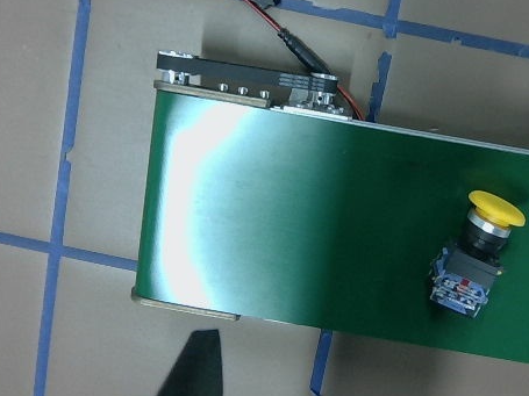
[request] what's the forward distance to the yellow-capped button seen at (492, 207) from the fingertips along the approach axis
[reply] 0.193m
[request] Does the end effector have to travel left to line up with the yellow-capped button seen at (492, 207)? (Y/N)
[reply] N
